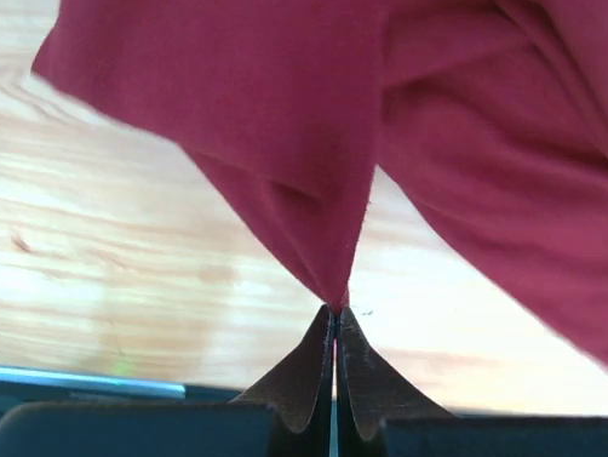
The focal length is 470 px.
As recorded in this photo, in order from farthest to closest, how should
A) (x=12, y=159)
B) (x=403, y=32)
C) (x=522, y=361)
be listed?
(x=522, y=361), (x=12, y=159), (x=403, y=32)

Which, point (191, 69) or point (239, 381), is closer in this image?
point (191, 69)

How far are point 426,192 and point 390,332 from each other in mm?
90

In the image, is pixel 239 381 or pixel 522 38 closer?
pixel 522 38

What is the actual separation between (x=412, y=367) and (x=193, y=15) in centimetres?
21.3

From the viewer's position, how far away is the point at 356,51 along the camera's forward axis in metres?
0.180

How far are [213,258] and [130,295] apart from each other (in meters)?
0.052

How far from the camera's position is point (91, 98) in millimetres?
195

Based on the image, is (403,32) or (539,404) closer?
(403,32)

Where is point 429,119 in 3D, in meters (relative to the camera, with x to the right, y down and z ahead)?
(0.052, -0.045, 0.195)

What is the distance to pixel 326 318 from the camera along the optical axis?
131mm

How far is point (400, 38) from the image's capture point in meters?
0.180

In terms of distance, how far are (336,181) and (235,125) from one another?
1.81 inches

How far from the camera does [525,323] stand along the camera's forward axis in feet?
0.826

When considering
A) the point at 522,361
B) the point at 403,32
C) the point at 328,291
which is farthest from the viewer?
the point at 522,361

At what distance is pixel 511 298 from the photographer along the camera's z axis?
243mm

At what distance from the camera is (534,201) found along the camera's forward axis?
8.27 inches

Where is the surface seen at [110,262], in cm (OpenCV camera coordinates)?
(-9.6, 1.7, 24.2)

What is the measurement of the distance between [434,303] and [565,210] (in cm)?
8.0

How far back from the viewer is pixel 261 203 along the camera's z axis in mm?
200

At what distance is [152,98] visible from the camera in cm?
19.2

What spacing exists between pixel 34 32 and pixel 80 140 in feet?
0.140

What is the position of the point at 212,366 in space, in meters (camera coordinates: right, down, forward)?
(-0.053, 0.081, 0.277)
